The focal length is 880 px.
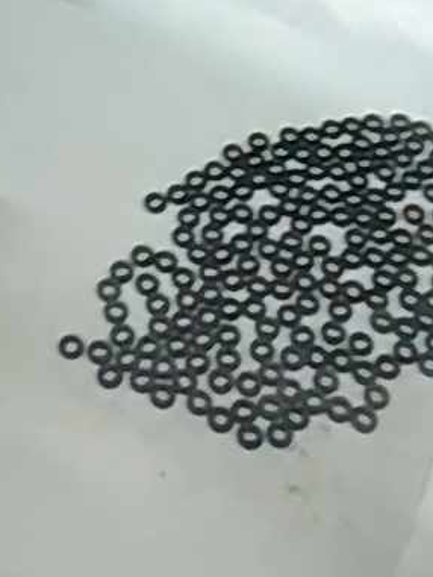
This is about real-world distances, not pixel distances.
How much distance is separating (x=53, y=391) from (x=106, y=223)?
79mm

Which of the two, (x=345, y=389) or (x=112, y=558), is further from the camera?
(x=345, y=389)

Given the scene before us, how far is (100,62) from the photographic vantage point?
41.6 centimetres

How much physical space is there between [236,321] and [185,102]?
0.371 ft

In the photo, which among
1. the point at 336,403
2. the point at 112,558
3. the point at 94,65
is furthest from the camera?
the point at 94,65

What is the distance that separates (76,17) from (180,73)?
61 millimetres

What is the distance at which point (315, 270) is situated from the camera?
1.259 feet

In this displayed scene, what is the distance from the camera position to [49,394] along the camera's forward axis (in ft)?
1.13

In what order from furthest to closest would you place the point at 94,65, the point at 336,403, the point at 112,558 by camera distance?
the point at 94,65 → the point at 336,403 → the point at 112,558

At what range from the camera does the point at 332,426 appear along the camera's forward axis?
356 millimetres

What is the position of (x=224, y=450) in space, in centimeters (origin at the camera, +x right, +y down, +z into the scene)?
(0.3, 6.1, 34.5)

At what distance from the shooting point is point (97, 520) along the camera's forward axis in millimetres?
328

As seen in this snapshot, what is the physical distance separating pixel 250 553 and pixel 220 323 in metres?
0.09

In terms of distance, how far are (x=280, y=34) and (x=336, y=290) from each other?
0.463 ft

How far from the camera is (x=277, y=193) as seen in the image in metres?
0.40

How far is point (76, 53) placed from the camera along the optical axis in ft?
1.36

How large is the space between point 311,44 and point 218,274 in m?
0.14

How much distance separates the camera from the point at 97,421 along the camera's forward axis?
343 mm

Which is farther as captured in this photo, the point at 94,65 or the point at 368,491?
the point at 94,65

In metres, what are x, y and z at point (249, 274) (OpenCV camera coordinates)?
(0.014, -0.006, 0.380)

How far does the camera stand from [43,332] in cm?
35.5

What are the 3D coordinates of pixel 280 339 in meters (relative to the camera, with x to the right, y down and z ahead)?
(0.026, 0.021, 0.369)
